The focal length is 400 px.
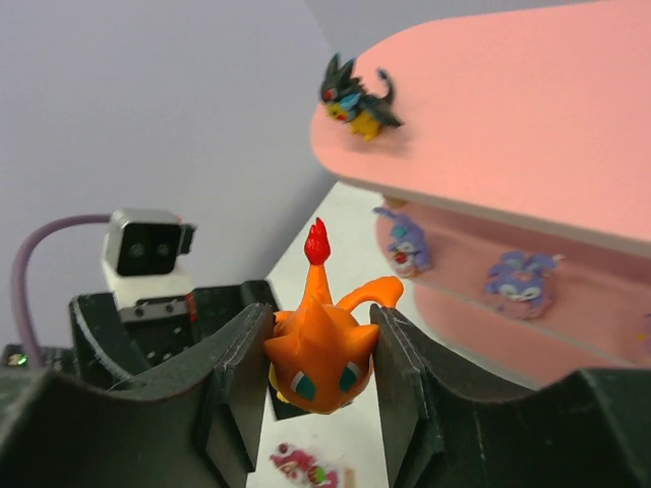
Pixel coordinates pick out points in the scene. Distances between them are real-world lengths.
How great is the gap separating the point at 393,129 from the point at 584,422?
0.30 metres

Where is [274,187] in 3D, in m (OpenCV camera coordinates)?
(-0.102, -0.114, 0.829)

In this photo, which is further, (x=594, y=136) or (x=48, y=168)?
(x=48, y=168)

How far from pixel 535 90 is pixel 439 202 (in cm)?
9.7

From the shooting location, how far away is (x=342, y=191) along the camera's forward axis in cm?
85.5

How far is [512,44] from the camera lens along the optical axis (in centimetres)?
29.7

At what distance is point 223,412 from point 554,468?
64 mm

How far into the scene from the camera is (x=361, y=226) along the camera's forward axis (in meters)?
0.77

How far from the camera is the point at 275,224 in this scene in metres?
0.86

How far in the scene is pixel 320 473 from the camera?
1.641 feet

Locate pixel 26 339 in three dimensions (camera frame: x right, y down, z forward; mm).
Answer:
(-192, 62, 256)

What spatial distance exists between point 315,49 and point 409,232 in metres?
0.56

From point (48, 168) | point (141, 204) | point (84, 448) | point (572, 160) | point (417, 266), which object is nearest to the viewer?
point (84, 448)

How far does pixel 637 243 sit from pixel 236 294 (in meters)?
0.24

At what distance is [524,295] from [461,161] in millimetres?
132

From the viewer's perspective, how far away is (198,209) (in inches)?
28.72

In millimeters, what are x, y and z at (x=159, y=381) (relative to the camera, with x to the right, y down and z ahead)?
(-32, 27, 78)

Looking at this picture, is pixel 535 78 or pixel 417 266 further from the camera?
pixel 417 266

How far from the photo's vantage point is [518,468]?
0.152 feet

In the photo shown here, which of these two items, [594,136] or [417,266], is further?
[417,266]

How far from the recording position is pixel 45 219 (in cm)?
57.0

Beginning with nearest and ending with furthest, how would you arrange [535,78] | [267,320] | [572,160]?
[267,320] < [572,160] < [535,78]

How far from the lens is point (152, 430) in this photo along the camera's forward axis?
5.7 cm
